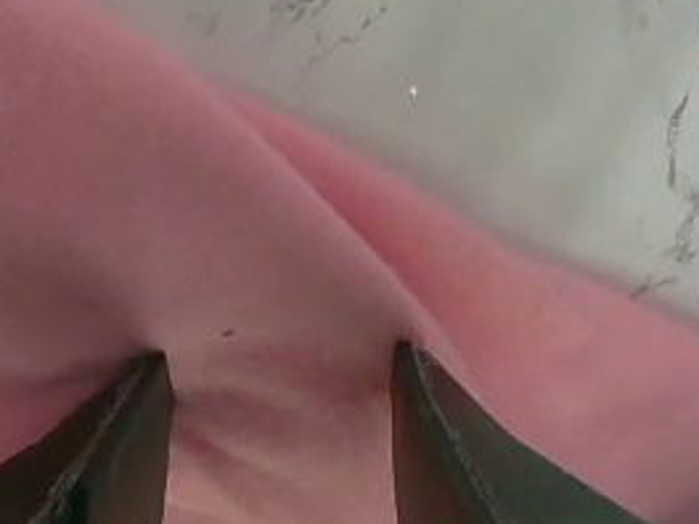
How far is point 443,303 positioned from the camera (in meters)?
0.17

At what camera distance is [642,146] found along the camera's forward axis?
0.17 metres

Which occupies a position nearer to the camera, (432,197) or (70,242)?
(70,242)

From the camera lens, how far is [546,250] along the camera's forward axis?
6.90 inches

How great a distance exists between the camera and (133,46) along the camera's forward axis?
12.5 centimetres

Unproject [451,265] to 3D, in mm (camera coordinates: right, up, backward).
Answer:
(16, -1, -163)

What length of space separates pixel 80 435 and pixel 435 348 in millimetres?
75

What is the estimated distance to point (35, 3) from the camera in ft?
0.39

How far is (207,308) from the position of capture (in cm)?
14.8

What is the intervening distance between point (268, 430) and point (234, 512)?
0.060ft

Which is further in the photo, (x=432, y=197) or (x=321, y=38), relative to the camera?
(x=432, y=197)

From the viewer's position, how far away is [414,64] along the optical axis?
147 millimetres

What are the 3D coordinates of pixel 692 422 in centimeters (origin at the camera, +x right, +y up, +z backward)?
(7.2, -3.4, -22.5)

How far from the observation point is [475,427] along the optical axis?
0.11m

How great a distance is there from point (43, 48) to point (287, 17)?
3.2cm

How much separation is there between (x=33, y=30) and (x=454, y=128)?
6.4 cm

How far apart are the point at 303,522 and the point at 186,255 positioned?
6.2cm

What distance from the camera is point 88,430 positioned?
0.11m

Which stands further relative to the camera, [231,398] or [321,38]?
[231,398]

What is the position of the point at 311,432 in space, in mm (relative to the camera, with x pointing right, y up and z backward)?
(-7, -28, -170)

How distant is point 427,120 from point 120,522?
7.6cm
